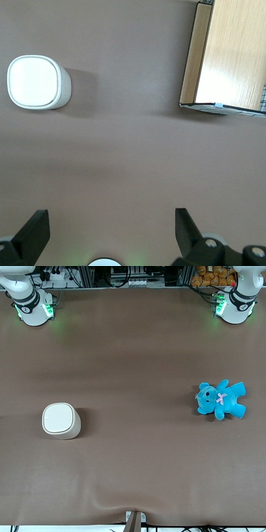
How far away does the wooden box located at (236, 53) sit from the point where this was shot in inches? Roughly is fine. Write numbers in words.

twenty inches

From the camera's viewpoint, is the can located at (36, 82) closer in than pixel (32, 226)? Reply YES or NO.

NO

Please give distance of the can located at (36, 82) from the wooden box located at (236, 53). Answer in inches. Roughly is fine. Write numbers in words.

nineteen inches

What's the range from the camera to pixel (103, 209) in inches? Roughly is fine. Write numbers in words.

twenty-eight inches

Distance of pixel (252, 190) from camera < 20 inches? Reply YES or NO.

NO

How far into the scene is pixel (114, 84), counting from the camera in inches? Roughly is fine. Write numbers in words.

twenty-six inches

